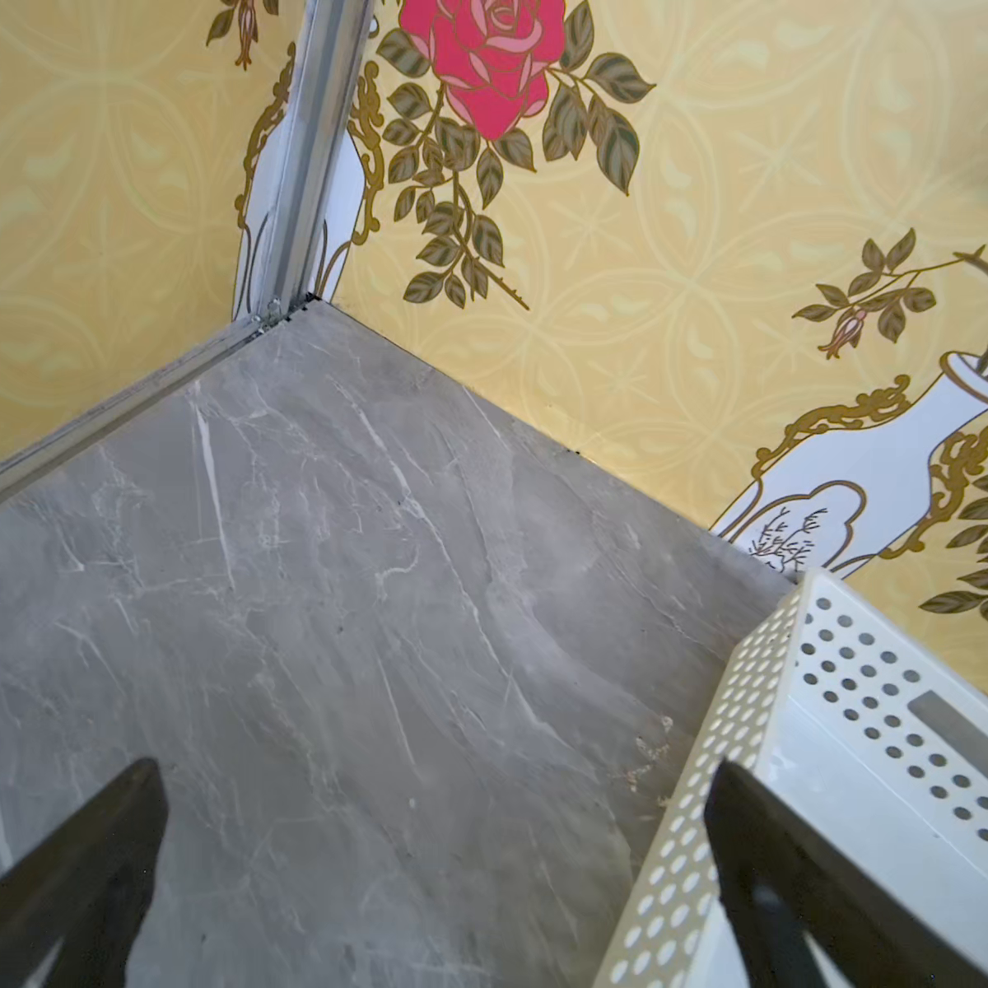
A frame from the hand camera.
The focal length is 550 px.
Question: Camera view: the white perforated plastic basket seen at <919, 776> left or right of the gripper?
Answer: right

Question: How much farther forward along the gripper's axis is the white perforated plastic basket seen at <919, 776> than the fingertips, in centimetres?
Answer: 17.4 centimetres

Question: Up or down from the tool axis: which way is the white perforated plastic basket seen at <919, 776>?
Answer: down

